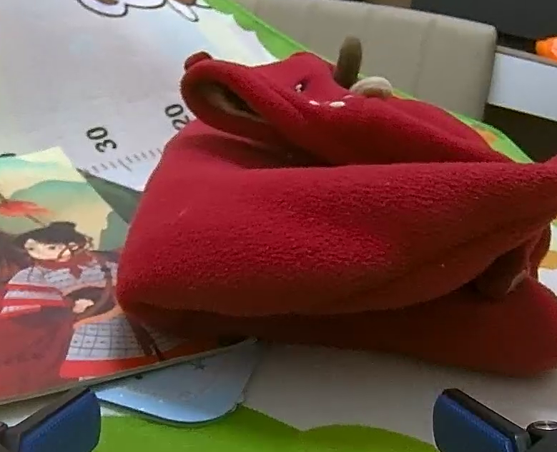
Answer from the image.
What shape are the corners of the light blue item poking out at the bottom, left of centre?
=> Rounded
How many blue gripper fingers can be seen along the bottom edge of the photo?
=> Two
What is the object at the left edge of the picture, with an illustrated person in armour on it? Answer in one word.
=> Book
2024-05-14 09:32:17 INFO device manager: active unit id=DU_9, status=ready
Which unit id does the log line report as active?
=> DU_9
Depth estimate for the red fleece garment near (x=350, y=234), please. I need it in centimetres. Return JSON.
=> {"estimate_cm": 17.9}
